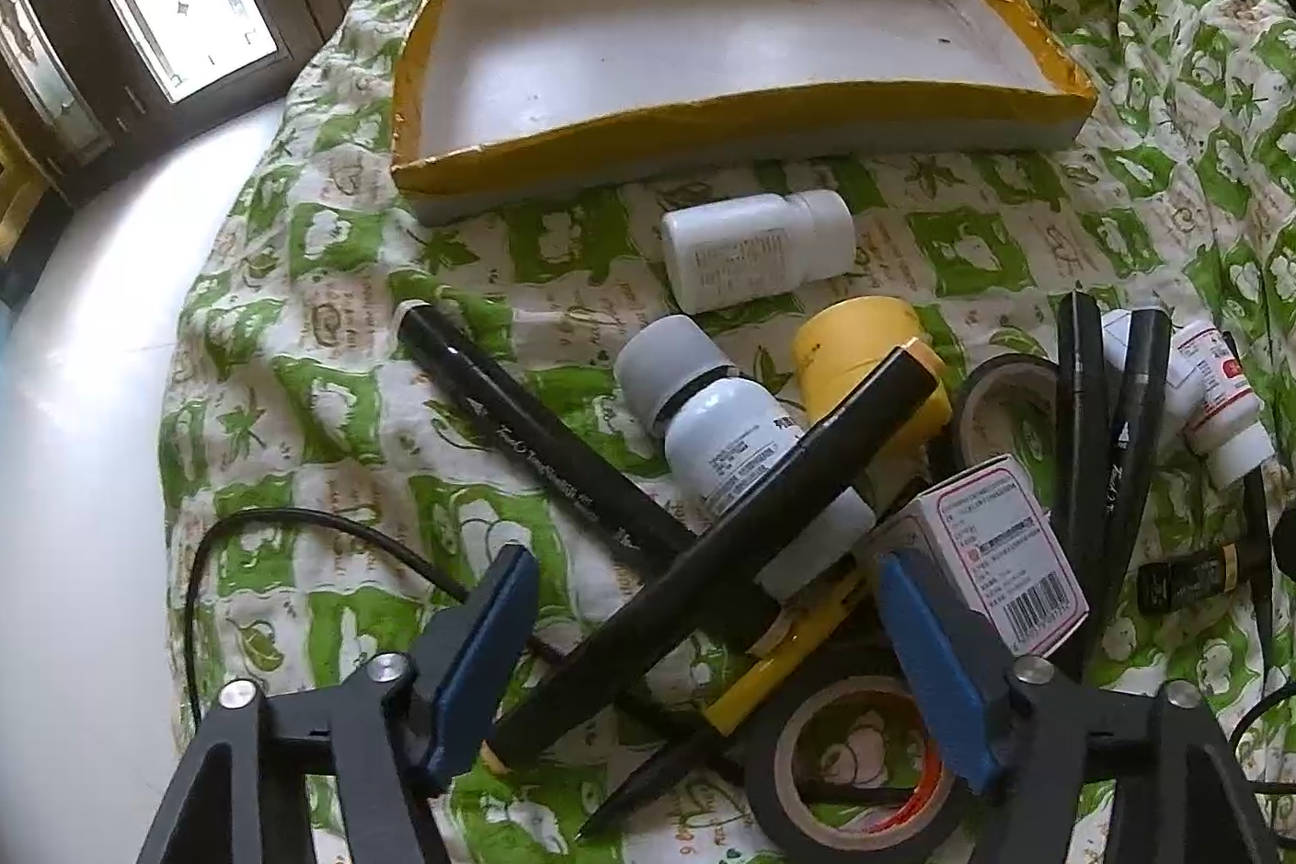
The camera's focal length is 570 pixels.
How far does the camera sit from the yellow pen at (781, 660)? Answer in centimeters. About 13.1 cm.
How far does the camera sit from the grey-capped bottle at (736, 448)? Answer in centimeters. About 13.5 cm.
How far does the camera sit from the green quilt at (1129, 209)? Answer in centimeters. About 20.6 cm.
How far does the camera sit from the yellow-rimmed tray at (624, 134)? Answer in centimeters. About 16.7 cm.
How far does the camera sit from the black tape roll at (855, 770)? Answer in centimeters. About 12.7 cm.
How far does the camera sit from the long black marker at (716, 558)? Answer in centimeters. About 11.7 cm.
